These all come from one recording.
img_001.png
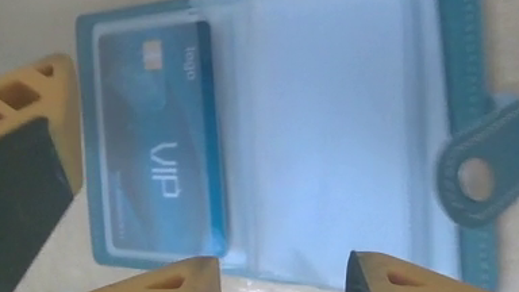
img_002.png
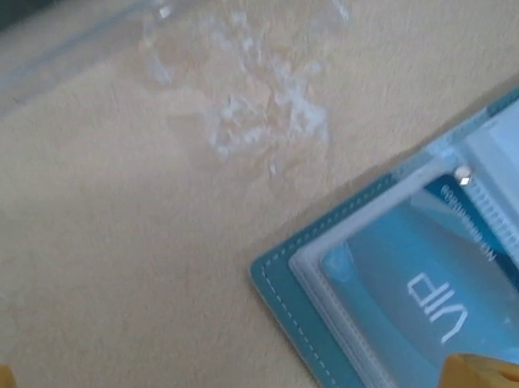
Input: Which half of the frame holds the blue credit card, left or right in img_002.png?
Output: Right
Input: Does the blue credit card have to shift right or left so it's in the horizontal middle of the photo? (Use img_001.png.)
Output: Right
